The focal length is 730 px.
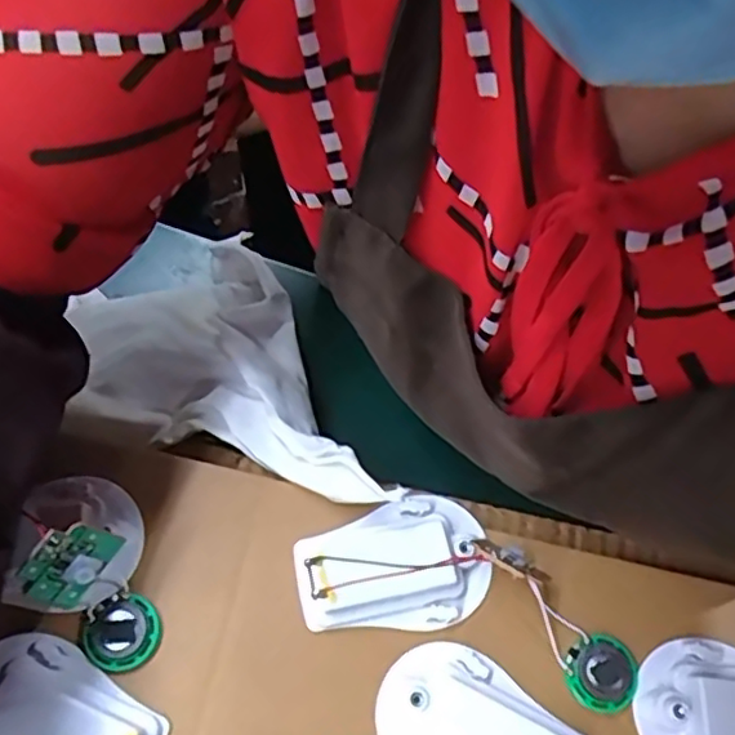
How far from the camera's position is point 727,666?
299 millimetres

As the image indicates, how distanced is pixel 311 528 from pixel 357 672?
0.197 ft

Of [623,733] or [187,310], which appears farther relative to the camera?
[187,310]

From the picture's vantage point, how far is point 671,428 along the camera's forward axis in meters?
0.242

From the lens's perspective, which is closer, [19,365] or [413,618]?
[19,365]

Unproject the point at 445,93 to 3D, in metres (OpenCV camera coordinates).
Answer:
(0.022, -0.079, 0.211)

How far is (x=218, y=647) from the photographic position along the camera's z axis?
0.292m

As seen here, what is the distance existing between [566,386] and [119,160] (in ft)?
0.535

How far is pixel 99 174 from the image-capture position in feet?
0.732

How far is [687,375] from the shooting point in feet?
0.749

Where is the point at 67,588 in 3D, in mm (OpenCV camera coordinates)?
(-108, 80, 263)

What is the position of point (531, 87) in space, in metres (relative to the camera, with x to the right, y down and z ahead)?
(0.044, -0.075, 0.195)

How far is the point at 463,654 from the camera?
0.296m

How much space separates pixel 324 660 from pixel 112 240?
0.595 feet

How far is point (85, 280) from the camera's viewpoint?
266 mm

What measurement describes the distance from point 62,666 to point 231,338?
155 millimetres

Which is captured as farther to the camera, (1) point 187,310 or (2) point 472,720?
(1) point 187,310

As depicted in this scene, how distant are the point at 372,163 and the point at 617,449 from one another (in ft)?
0.423

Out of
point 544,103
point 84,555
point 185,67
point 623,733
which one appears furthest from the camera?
point 623,733

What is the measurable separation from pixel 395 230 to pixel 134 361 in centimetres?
16.3

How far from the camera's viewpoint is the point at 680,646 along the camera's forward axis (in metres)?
0.304

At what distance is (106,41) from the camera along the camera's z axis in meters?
0.203

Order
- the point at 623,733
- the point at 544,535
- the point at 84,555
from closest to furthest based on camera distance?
the point at 84,555 → the point at 623,733 → the point at 544,535
